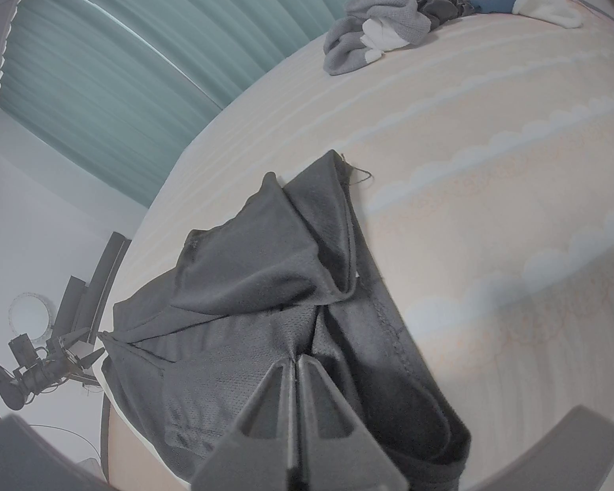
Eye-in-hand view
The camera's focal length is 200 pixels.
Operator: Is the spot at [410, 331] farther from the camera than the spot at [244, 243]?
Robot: No
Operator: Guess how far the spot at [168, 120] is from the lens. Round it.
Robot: 52 in
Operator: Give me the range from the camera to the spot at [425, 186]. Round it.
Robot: 4 in
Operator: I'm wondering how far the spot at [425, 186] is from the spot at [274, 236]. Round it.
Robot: 4 in
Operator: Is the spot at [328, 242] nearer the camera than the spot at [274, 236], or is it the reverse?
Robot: The spot at [328, 242]
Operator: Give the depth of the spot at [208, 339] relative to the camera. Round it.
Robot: 6 in
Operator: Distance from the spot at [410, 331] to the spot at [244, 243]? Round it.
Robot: 5 in
